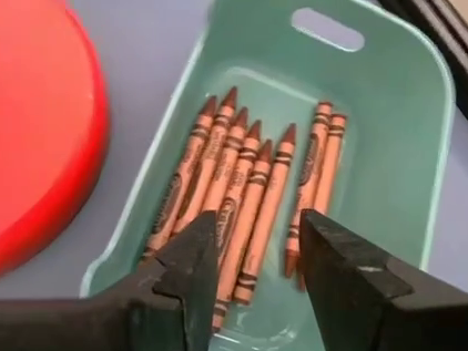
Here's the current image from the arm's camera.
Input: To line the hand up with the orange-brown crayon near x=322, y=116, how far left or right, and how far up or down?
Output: right by 0.040 m, then up by 0.018 m
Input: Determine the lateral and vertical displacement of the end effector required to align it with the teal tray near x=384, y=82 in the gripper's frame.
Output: right by 0.063 m, then up by 0.037 m
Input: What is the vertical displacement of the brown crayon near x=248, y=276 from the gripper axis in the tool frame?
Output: down by 0.043 m
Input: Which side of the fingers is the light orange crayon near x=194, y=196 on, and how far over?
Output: left by 0.024 m
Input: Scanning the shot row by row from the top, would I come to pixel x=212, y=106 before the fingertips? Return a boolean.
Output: true
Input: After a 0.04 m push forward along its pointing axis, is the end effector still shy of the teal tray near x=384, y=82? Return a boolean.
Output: true
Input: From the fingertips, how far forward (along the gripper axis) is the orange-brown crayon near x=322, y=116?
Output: 0.089 m
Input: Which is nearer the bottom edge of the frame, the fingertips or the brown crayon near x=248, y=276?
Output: the brown crayon near x=248, y=276
